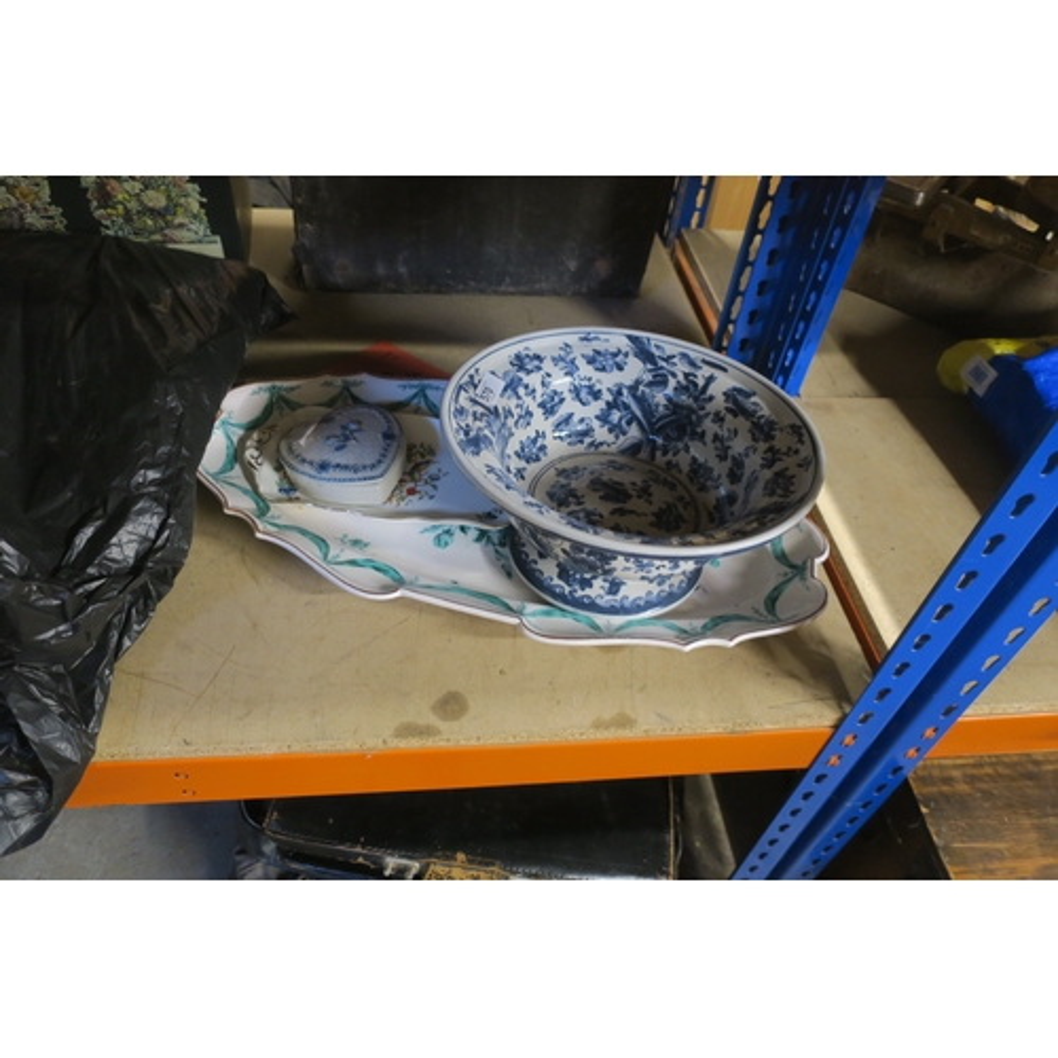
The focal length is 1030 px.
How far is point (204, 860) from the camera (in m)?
1.205
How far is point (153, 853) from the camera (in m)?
1.206
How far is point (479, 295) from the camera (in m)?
1.183
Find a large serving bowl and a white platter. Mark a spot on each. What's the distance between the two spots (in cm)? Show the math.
Large serving bowl: at (627, 460), depth ≈ 89.9 cm
White platter: at (475, 544), depth ≈ 85.2 cm
Difference across the image ≈ 15.0 cm
Depth difference = 89.9 - 85.2 = 4.7 cm
Distance = √(difference across the image² + depth difference²) = √(15.0² + 4.7²) = 15.7 cm
